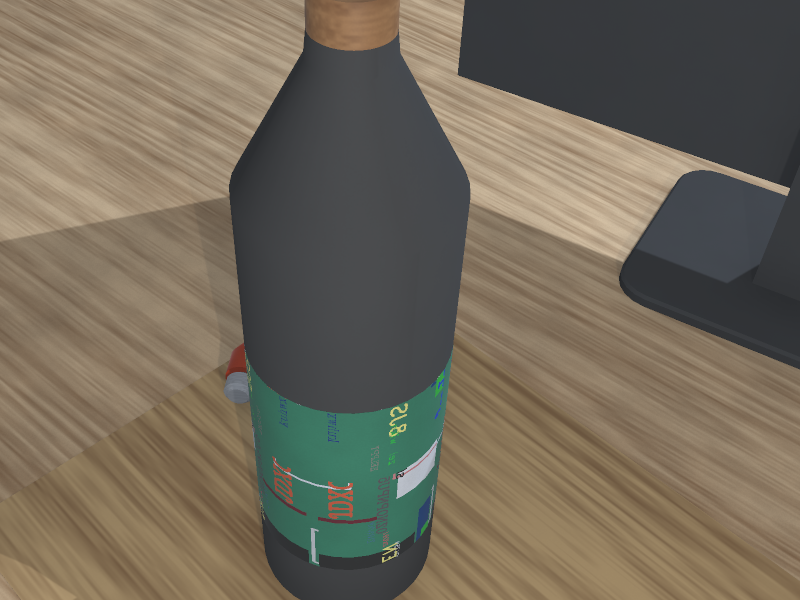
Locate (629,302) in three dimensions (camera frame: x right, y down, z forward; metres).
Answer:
(0.156, 0.002, 0.653)

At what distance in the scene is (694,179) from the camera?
74.2cm

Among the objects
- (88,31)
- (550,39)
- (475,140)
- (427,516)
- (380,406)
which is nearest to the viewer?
(380,406)

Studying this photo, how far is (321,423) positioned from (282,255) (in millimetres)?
84

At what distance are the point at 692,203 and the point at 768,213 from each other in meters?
0.06

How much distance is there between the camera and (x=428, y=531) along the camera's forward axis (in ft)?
1.58

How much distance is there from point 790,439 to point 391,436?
0.30 meters

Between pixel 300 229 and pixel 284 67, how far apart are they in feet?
1.87

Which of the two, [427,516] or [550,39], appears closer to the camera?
[427,516]

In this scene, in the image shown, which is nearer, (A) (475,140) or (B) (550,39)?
(B) (550,39)

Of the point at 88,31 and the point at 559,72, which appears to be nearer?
the point at 559,72

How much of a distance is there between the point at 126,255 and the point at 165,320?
0.238ft

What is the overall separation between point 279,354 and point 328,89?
10.6 centimetres

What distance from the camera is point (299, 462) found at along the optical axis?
1.317 feet

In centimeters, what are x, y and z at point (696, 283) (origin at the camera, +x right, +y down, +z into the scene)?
(20.2, -1.1, 65.5)

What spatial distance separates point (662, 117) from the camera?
649 millimetres

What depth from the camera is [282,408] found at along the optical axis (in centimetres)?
38.3

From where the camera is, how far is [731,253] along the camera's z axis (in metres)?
0.68

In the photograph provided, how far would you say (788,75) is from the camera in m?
0.59

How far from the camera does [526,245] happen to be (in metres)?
0.69

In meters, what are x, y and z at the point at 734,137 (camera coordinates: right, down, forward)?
(0.219, -0.107, 0.630)

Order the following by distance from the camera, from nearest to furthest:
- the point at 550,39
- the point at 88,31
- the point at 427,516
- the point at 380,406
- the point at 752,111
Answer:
the point at 380,406 < the point at 427,516 < the point at 752,111 < the point at 550,39 < the point at 88,31

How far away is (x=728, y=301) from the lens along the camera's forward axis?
0.64 meters
